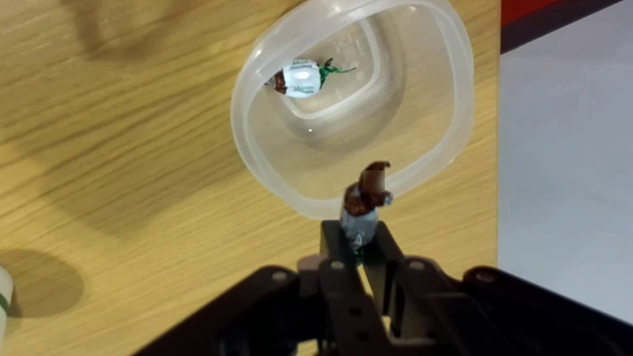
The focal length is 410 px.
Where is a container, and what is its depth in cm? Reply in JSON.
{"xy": [387, 112], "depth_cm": 29.5}
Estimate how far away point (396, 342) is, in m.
0.095
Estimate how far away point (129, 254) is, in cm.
33.9
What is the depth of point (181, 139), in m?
0.275
